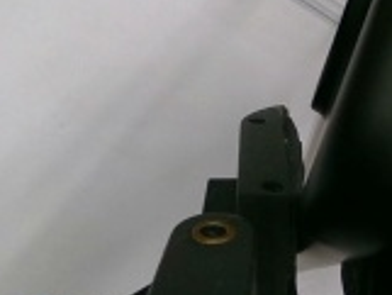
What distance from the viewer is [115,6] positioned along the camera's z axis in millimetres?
307

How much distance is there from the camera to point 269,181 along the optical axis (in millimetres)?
91

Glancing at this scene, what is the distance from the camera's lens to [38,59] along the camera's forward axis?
28.3 centimetres

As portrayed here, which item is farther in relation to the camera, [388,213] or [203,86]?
[203,86]

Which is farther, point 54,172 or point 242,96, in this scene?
point 242,96

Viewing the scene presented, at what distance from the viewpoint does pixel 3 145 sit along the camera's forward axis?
25.9 cm

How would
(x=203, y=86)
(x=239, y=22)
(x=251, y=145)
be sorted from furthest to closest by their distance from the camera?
(x=239, y=22), (x=203, y=86), (x=251, y=145)

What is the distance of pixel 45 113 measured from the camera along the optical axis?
270mm

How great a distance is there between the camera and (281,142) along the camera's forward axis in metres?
0.106

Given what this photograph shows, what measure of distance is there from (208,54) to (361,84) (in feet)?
0.780

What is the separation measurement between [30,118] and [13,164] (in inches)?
0.99

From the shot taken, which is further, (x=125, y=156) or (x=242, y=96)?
(x=242, y=96)

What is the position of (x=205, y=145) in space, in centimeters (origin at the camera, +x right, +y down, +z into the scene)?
(0.6, -0.1, 27.7)

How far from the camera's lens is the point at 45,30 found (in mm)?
291

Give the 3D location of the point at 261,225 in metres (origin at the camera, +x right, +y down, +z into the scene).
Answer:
(0.011, 0.013, 0.085)

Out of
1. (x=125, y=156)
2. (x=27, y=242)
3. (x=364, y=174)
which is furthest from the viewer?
(x=125, y=156)

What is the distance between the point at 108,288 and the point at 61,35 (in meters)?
0.136

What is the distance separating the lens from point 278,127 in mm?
115

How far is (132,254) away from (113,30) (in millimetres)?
125

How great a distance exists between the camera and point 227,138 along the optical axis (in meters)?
0.282

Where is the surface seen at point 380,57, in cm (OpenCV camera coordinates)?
(2.5, -1.2, 6.9)

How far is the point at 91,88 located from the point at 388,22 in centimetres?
22.6

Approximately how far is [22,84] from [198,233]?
8.55 inches
